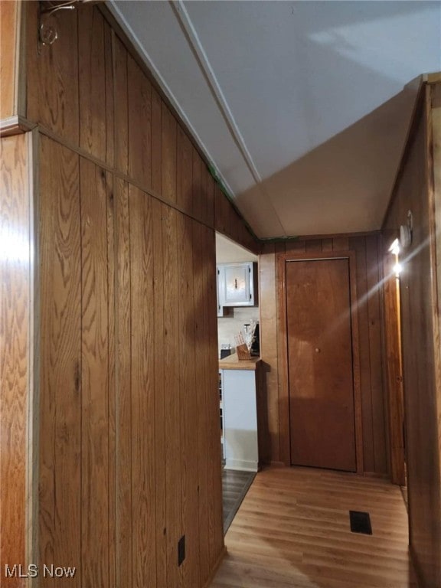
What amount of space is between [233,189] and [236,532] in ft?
7.83

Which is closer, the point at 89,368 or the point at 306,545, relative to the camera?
the point at 89,368

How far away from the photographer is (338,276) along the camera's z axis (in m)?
3.37

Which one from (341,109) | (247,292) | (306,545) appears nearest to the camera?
(341,109)

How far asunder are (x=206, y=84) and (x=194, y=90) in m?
0.07

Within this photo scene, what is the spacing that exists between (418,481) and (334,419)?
5.27ft

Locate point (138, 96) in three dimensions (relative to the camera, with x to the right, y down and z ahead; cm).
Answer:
(-34, -81, 142)

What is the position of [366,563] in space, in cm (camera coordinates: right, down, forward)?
(88, 163, 210)

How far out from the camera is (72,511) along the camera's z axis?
1.00 metres

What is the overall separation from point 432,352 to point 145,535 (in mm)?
1292

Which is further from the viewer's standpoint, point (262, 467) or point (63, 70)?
point (262, 467)

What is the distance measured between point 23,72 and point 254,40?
77 centimetres

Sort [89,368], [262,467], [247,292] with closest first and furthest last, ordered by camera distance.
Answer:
[89,368], [262,467], [247,292]

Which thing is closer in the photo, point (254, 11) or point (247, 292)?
point (254, 11)

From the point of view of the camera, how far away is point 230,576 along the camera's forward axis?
2.01m

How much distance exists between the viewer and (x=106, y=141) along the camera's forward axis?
1.21m

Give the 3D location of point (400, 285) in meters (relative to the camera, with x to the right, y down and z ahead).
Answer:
(1.12, -0.05, 2.16)

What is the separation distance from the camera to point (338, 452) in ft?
10.9

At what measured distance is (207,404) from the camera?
2041mm

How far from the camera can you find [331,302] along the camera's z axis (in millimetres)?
3371

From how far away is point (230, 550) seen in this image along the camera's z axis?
223cm

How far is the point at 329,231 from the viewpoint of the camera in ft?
10.7

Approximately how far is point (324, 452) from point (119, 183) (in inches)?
123
